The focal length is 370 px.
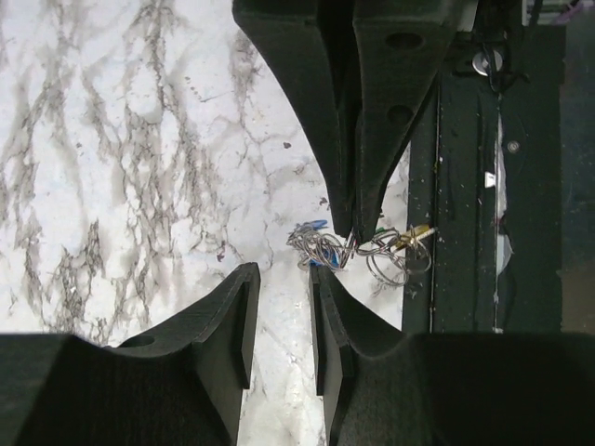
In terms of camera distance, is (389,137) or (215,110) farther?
(215,110)

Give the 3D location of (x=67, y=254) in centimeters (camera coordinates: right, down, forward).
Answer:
(-29.5, 3.3, 45.6)

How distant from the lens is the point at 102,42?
18.87 inches

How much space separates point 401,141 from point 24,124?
0.556 m

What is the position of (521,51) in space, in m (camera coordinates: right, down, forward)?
(0.240, -0.192, 0.393)

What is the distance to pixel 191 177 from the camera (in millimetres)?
441

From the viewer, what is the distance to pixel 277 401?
15.73 inches

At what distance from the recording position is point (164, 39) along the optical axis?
465mm

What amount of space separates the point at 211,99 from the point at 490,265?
372mm

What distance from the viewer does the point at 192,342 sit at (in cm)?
7.1

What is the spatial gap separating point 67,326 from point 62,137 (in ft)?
0.798

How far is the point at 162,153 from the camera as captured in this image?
1.475 ft

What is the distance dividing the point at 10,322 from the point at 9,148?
0.758 ft

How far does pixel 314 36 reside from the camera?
0.086 metres

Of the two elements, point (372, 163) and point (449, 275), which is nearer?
point (372, 163)

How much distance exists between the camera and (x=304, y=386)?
1.302 ft

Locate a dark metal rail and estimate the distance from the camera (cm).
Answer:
[465,232], 38.9 cm

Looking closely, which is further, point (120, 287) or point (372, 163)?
point (120, 287)
